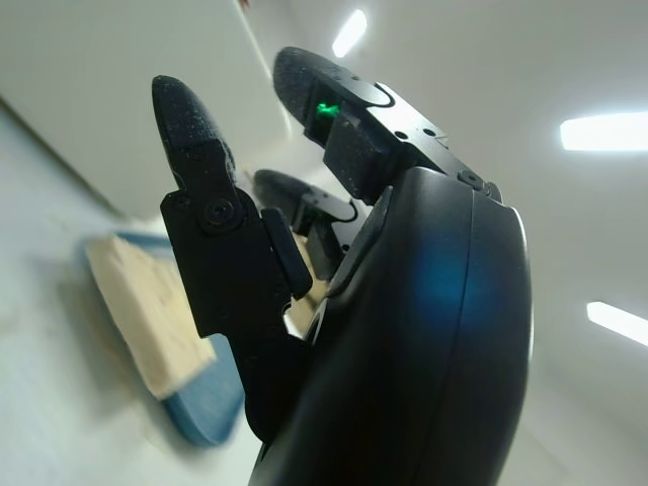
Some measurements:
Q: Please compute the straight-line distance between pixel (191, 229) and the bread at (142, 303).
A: 0.12 metres.
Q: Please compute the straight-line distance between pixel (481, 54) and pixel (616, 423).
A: 3.12 metres.
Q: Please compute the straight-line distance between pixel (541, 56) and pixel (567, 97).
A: 0.28 metres.
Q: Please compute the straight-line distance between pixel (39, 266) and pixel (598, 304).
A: 3.12 metres.
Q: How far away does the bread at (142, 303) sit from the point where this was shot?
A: 0.17 metres.
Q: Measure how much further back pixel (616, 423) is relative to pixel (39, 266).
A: 2.25 metres.
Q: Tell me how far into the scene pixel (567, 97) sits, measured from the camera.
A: 1.72 metres.
